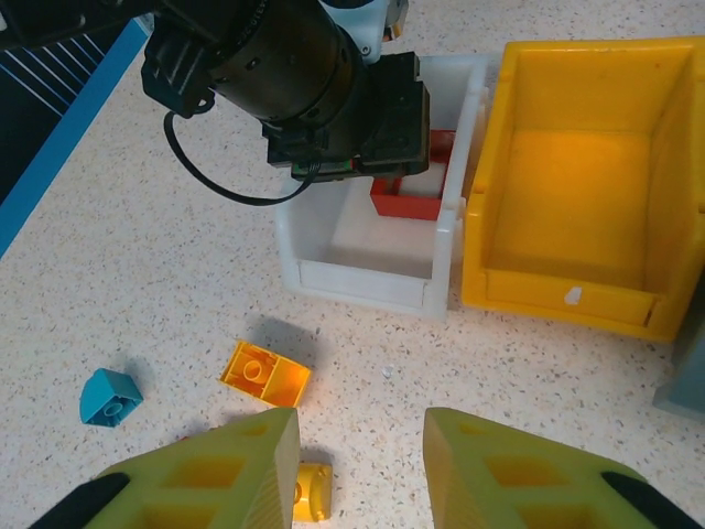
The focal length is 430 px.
Query: camera to the point at (x=639, y=342) distance pls
(a) 0.06 m
(b) 0.27 m
(c) 0.56 m
(d) 0.13 m
Result: b
Query: Measure how far the white bin @ (x=364, y=281) and the yellow bin @ (x=573, y=287) are from each other.
(a) 0.26 m
(b) 0.13 m
(c) 0.55 m
(d) 0.06 m
Result: b
Query: Determine the distance from the point at (x=449, y=140) to the point at (x=499, y=36).
(a) 0.15 m
(b) 0.56 m
(c) 0.29 m
(d) 0.08 m
Result: a
Query: Identify whichever of the white bin @ (x=364, y=281) and the yellow bin @ (x=573, y=287) lies farther from the camera.
(a) the white bin
(b) the yellow bin
Result: a
Query: Find which of the point at (x=461, y=38) and the point at (x=332, y=351) lies farther from the camera.
(a) the point at (x=332, y=351)
(b) the point at (x=461, y=38)
Result: b
Query: How far is the point at (x=639, y=342) from the point at (x=332, y=351)?
(a) 0.06 m
(b) 0.11 m
(c) 0.38 m
(d) 0.20 m
Result: d
Query: What's the depth to the point at (x=343, y=215)?
(a) 0.37 m
(b) 3.63 m
(c) 1.70 m
(d) 0.79 m
Result: a
Query: How much extra distance from the camera does the point at (x=183, y=217) have compared with the point at (x=449, y=140)?
(a) 0.08 m
(b) 0.15 m
Result: a
